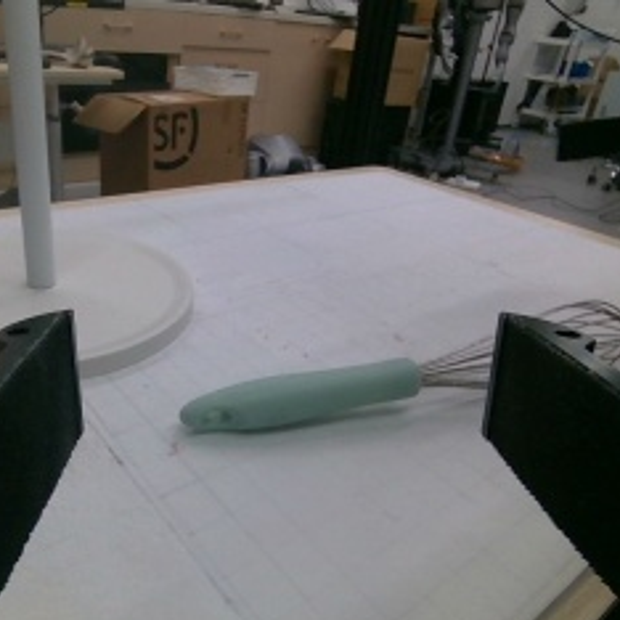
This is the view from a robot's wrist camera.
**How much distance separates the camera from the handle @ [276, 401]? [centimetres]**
29.0cm

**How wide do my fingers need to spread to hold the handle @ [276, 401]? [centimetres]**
2.3cm

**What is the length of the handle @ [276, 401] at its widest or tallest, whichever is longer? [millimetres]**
128mm

